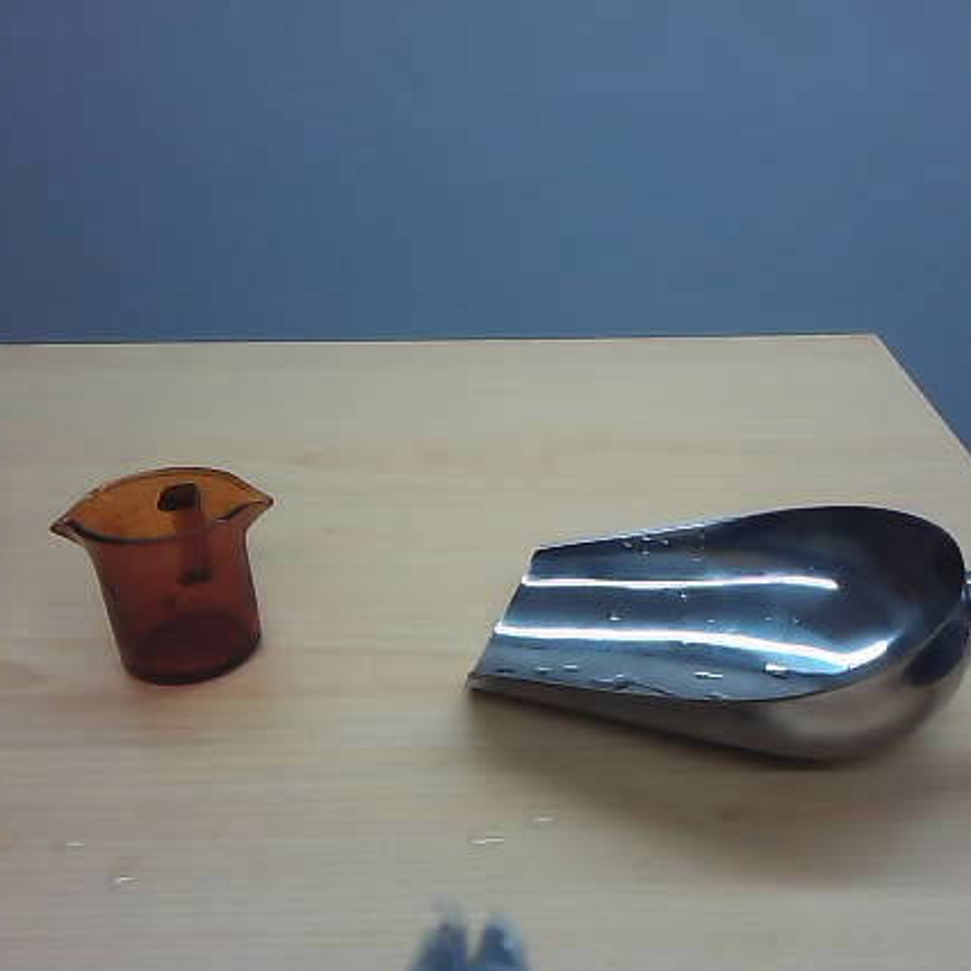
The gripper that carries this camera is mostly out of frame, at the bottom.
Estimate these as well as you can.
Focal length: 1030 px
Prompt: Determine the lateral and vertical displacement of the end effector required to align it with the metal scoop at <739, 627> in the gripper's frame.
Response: right: 6.5 cm, down: 14.0 cm

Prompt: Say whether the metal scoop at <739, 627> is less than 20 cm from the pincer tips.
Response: nope

